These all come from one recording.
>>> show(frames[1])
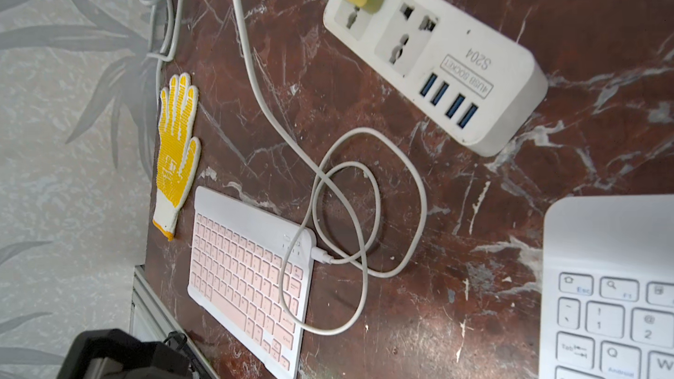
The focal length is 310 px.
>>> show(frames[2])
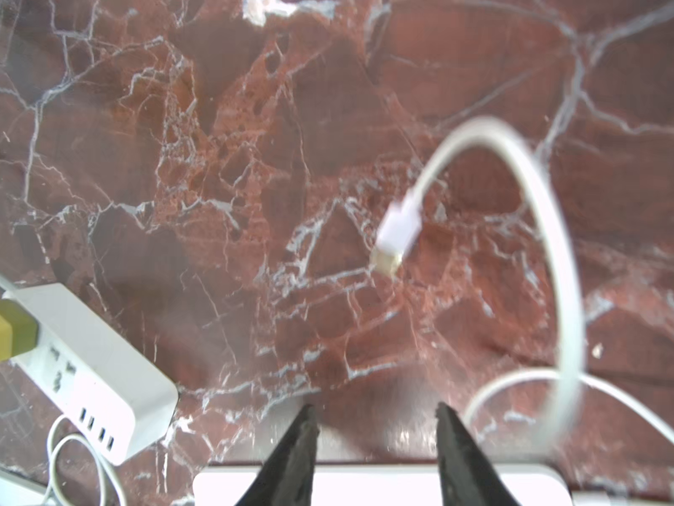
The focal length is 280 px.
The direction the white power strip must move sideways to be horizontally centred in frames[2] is right.
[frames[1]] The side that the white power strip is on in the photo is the right.
